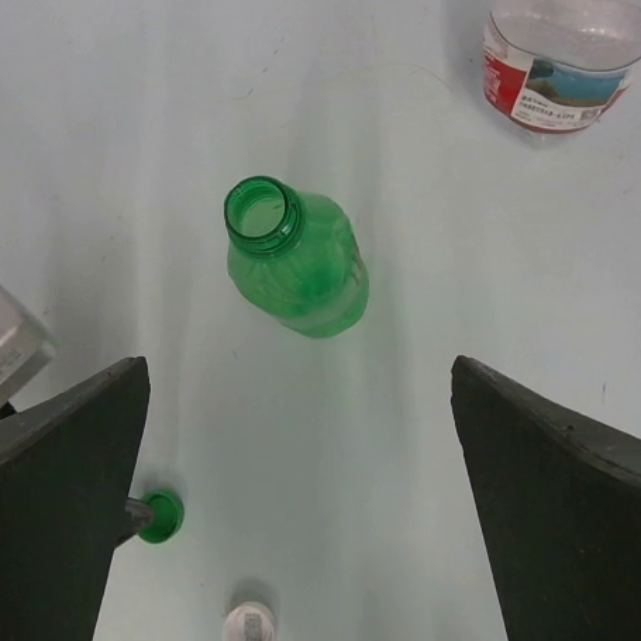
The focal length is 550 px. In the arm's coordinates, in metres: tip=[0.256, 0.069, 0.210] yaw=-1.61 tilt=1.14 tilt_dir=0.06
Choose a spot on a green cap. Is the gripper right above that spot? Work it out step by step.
Green cap: at (165, 503)
Spot straight below the gripper: (371, 409)
Offset right in the image ~ -0.130 m
Offset up in the image ~ -0.056 m
Image right, in the arm's axes = (cos(yaw), sin(yaw)) = (cos(-1.61), sin(-1.61)) = (-0.039, -0.999)
Image up, in the arm's axes = (-sin(yaw), cos(yaw)) = (0.999, -0.039)
Move = offset right * image right + offset up * image up = -0.130 * (-0.039, -0.999) + (-0.056) * (0.999, -0.039) = (-0.051, 0.132) m
New position = tip + move = (0.256, 0.069) + (-0.051, 0.132) = (0.205, 0.201) m
Distance to move = sqrt((-0.051)**2 + 0.132**2) = 0.142 m
Lined up (within 0.02 m)? 0.142 >= 0.02, so no
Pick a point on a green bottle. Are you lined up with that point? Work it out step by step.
Green bottle: at (293, 259)
Spot straight below the gripper: (371, 409)
Offset right in the image ~ -0.015 m
Offset up in the image ~ 0.051 m
Image right, in the arm's axes = (cos(yaw), sin(yaw)) = (cos(-1.61), sin(-1.61)) = (-0.039, -0.999)
Image up, in the arm's axes = (-sin(yaw), cos(yaw)) = (0.999, -0.039)
Move = offset right * image right + offset up * image up = -0.015 * (-0.039, -0.999) + 0.051 * (0.999, -0.039) = (0.052, 0.013) m
New position = tip + move = (0.256, 0.069) + (0.052, 0.013) = (0.308, 0.082) m
Distance to move = sqrt(0.052**2 + 0.013**2) = 0.054 m
Lined up (within 0.02 m)? 0.054 >= 0.02, so no
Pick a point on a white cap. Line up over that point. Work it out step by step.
White cap: at (250, 620)
Spot straight below the gripper: (371, 409)
Offset right in the image ~ -0.076 m
Offset up in the image ~ -0.122 m
Image right, in the arm's axes = (cos(yaw), sin(yaw)) = (cos(-1.61), sin(-1.61)) = (-0.039, -0.999)
Image up, in the arm's axes = (-sin(yaw), cos(yaw)) = (0.999, -0.039)
Move = offset right * image right + offset up * image up = -0.076 * (-0.039, -0.999) + (-0.122) * (0.999, -0.039) = (-0.119, 0.081) m
New position = tip + move = (0.256, 0.069) + (-0.119, 0.081) = (0.137, 0.150) m
Distance to move = sqrt((-0.119)**2 + 0.081**2) = 0.144 m
Lined up already (within 0.02 m)? 0.144 >= 0.02, so no
